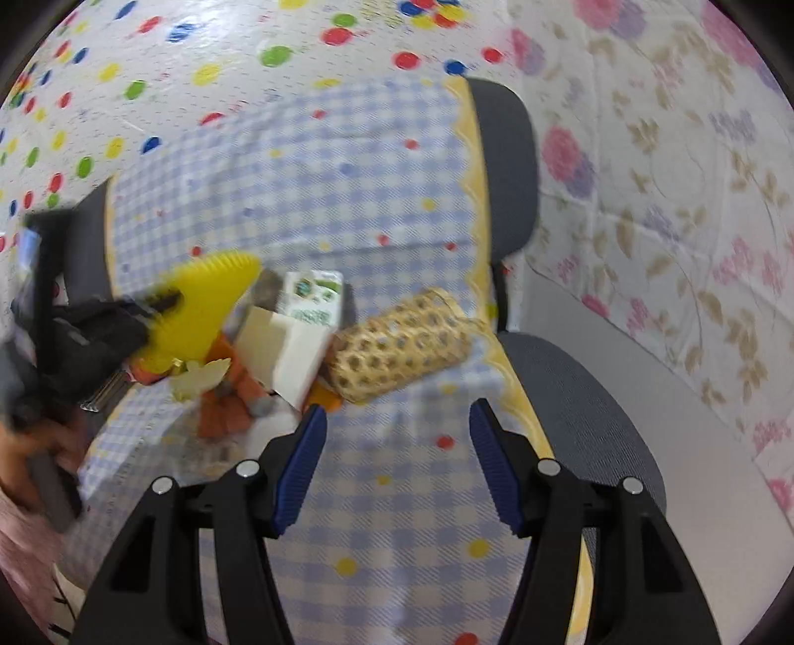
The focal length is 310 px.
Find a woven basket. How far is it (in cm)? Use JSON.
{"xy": [402, 345], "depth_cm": 27.9}
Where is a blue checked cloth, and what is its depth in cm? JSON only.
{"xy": [397, 521], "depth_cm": 19.0}
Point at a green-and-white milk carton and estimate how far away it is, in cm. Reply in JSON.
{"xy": [309, 298], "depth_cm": 34.5}
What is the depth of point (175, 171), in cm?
29.1
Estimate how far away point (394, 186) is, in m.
0.33
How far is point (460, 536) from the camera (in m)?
0.17
